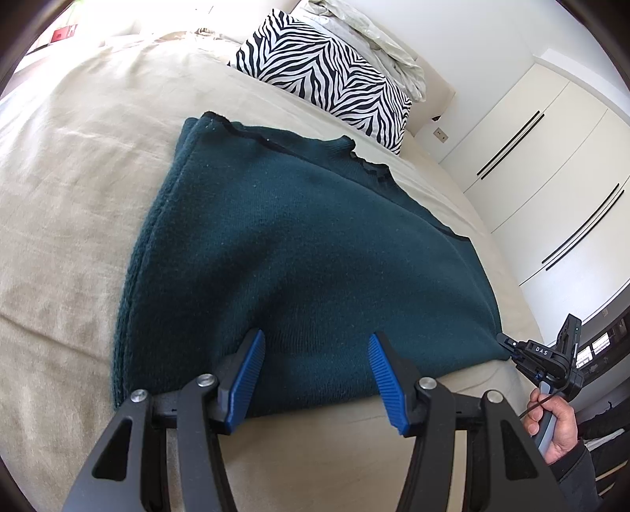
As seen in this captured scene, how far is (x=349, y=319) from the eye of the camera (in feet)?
0.483

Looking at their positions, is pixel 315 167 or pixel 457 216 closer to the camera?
pixel 315 167

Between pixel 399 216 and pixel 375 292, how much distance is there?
14.4 centimetres

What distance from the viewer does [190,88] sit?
10.22 inches

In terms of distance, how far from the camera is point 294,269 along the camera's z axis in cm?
14.2

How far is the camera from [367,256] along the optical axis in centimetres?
19.0

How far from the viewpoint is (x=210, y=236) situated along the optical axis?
123 millimetres

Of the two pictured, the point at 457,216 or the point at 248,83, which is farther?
the point at 457,216

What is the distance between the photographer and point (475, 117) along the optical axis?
5.709 feet

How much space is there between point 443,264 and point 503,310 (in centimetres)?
30.5

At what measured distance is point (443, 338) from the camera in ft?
0.628

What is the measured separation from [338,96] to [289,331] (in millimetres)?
697

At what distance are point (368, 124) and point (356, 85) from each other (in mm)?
135

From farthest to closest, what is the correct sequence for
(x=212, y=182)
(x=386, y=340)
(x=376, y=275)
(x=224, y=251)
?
(x=376, y=275), (x=212, y=182), (x=224, y=251), (x=386, y=340)

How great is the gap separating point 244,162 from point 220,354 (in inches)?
6.02

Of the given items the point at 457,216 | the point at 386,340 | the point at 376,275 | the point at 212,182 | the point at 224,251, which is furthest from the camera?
the point at 457,216

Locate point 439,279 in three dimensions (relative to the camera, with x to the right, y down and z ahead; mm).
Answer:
(139, 25, 243)

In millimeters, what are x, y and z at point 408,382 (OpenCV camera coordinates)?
(33, 44, 72)

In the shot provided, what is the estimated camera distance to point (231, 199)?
0.151 m

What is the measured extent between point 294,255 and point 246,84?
1.486 feet

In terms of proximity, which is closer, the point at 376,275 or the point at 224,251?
the point at 224,251

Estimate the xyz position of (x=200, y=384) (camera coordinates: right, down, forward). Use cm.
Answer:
(-3.8, 4.2, 6.5)

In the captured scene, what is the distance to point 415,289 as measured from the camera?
0.206m
